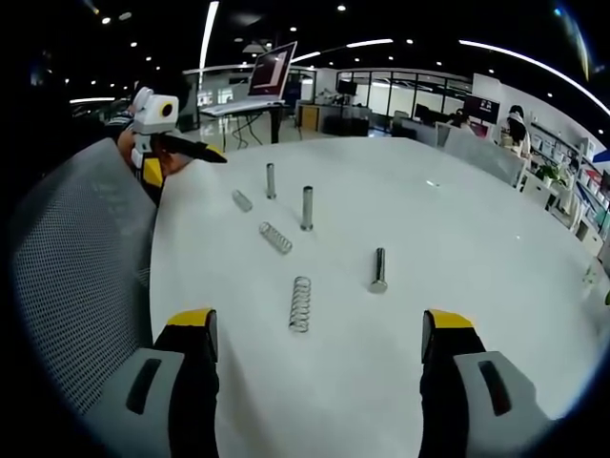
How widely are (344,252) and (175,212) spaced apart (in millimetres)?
283

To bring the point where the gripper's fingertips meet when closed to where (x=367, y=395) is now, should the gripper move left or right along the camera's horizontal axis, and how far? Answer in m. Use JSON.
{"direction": "right", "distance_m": 0.035}

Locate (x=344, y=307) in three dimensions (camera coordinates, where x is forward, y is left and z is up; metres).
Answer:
(0.169, -0.029, -0.073)

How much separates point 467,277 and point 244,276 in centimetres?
26.4

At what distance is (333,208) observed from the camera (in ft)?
1.024

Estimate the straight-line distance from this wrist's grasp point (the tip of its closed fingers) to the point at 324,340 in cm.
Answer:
3.4

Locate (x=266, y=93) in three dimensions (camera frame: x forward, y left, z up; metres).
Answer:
(0.659, 0.183, 0.524)

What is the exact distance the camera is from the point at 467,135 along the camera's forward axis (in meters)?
0.794

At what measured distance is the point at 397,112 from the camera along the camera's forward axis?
396.2cm

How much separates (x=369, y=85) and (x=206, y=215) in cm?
600.1

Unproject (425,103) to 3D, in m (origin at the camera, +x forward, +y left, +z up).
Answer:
(3.668, -2.728, 2.956)

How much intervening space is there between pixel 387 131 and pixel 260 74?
4.301m

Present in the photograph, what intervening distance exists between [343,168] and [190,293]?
1.382 ft

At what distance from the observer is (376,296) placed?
0.179m

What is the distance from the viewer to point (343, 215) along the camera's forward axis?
29.7 centimetres

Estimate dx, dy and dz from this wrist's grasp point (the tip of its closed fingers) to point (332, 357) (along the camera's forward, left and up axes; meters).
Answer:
(0.005, -0.011, -0.039)

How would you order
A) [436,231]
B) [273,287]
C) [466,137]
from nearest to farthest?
[273,287] → [436,231] → [466,137]

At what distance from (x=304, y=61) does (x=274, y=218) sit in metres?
6.358

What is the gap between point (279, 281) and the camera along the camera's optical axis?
19.2cm

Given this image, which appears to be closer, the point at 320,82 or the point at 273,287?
the point at 273,287

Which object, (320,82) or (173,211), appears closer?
(173,211)

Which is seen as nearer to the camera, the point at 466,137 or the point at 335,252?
the point at 335,252

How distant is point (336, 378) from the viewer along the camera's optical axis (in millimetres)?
115

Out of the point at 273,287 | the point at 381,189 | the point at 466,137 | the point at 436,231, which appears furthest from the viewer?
the point at 466,137

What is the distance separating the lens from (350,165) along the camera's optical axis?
0.499 metres

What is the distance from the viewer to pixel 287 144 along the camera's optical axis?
2.188 feet

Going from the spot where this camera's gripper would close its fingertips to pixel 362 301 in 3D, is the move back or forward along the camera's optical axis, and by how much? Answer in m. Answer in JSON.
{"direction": "forward", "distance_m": 0.048}
